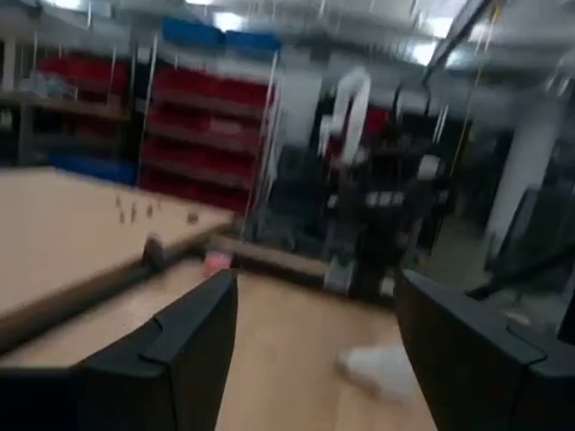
Depth reading at pixel x=188, y=64? No need to be exact. Reply in plain English. 393 centimeters.
Would you say pixel x=314, y=279 or pixel x=524, y=109 is farther from the camera? Reply in plain English. I'd go with pixel x=524, y=109.
Say the depth of pixel x=530, y=56. No need to be exact. Reply in plain English. Maybe 359 centimeters.
Please identify which of pixel x=43, y=254 and pixel x=85, y=348 is nearest the camera. Reply in plain English. It looks like pixel x=85, y=348 is nearer.
How far into the scene is pixel x=232, y=177, counting from the camera? No need to be exact. Reply in plain English. Roughly 374 centimeters from the viewpoint.
How far is pixel x=43, y=254 away from pixel x=232, y=177? No need to be exact. Reply in plain English. Around 313 centimeters.
